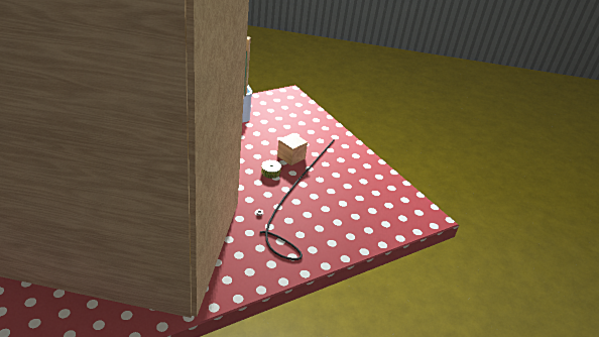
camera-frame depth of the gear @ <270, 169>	0.9 m.
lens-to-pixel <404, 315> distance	1.8 m.
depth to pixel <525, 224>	2.3 m.
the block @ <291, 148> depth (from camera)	0.9 m.
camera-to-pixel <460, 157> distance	2.7 m.
